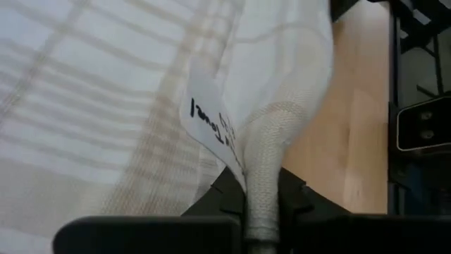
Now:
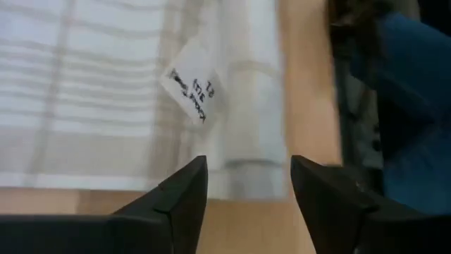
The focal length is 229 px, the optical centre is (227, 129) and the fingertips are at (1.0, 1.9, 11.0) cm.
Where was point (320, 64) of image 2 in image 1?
[375, 174]
